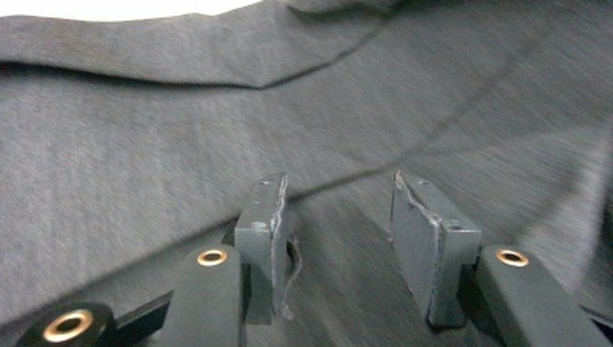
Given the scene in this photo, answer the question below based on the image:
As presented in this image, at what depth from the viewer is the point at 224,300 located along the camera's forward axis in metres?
0.06

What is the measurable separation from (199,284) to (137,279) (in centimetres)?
5.4

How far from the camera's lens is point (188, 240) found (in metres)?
0.11

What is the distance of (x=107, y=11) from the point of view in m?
0.21

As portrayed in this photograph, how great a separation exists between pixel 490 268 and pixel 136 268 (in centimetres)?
9.7

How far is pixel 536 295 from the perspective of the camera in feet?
0.19

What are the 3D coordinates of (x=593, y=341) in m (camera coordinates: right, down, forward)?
(0.042, 0.025, 0.049)

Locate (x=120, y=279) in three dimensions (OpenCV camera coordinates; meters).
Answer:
(-0.056, 0.032, 0.102)

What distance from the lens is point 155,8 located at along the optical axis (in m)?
0.21

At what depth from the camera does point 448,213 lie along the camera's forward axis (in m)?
0.08

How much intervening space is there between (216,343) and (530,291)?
53mm

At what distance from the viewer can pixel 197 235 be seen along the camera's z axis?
11.3 centimetres

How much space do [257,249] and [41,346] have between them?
0.04 meters

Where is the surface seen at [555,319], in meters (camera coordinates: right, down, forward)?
(0.039, 0.023, 0.053)

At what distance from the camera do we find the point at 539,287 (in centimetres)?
6.0

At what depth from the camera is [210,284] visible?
0.199 feet
